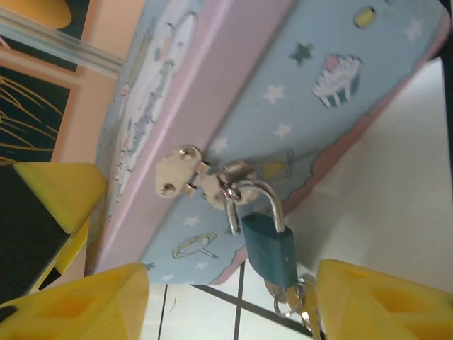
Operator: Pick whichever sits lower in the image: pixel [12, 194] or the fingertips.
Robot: the fingertips
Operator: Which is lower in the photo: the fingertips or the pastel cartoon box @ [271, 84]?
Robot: the fingertips
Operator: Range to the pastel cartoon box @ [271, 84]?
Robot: approx. 85 mm
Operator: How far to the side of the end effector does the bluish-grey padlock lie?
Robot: 15 mm to the right
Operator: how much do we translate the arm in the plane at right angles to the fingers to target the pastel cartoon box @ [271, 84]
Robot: 12 mm to the right and 58 mm up
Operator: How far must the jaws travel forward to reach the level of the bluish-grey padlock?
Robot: approx. 15 mm
